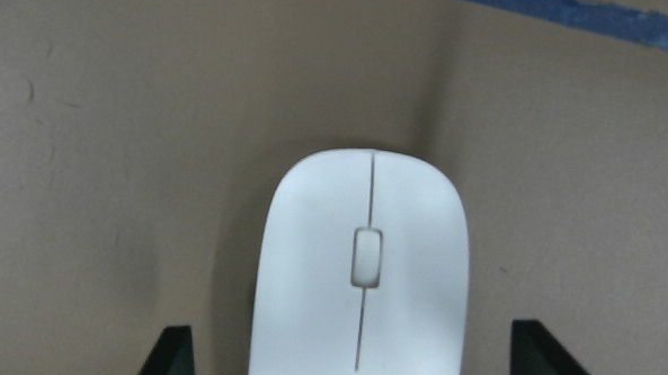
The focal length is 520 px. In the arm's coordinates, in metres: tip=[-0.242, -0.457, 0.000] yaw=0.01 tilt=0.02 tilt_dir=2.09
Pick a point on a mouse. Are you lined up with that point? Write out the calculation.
Mouse: at (361, 289)
Spot straight below the gripper: (348, 334)
Gap right in the image ≈ 0.003 m
Gap up in the image ≈ 0.019 m
Image right, in the arm's axes = (cos(yaw), sin(yaw)) = (cos(0.01), sin(0.01)) = (1.000, 0.010)
Image up, in the arm's axes = (-sin(yaw), cos(yaw)) = (-0.010, 1.000)
Move = gap right × image right + gap up × image up = 0.003 × (1.000, 0.010) + 0.019 × (-0.010, 1.000) = (0.003, 0.019) m
Target = tip + move = (-0.242, -0.457) + (0.003, 0.019) = (-0.239, -0.438) m
Length of the move = √(0.003² + 0.019²) = 0.019 m
Lined up (within 0.02 m)? 0.019 < 0.02, so yes
